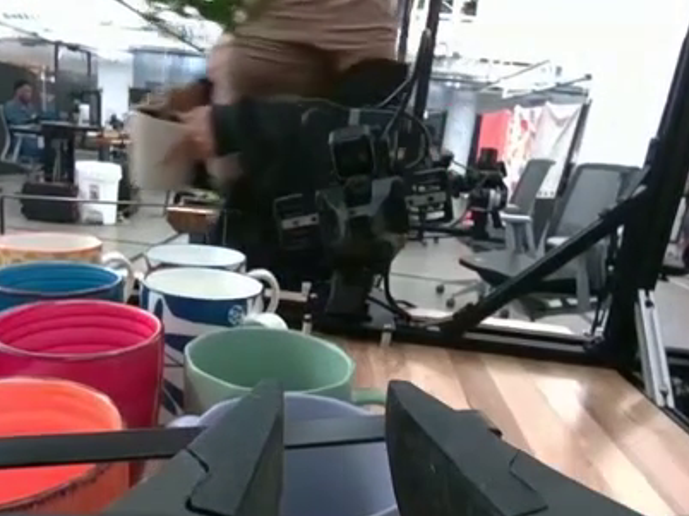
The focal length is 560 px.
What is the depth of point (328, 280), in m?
0.75
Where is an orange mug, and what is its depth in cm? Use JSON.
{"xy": [11, 407], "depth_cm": 21.3}
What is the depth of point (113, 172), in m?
4.91
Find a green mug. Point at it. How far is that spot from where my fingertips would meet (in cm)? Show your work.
Where the fingertips would meet: pixel (343, 407), depth ≈ 11.0 cm
Green mug: pixel (244, 355), depth ≈ 32.5 cm
Ahead = object depth - fingertip depth = 32.5 - 11.0 = 21.5 cm
Right of the fingertips ≈ -3.8 cm
Down from the fingertips ≈ 0.8 cm
Distance = √(ahead² + right² + down²) = √(21.5² + (-3.8)² + 0.8²) = 21.8 cm
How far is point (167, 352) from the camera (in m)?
0.36
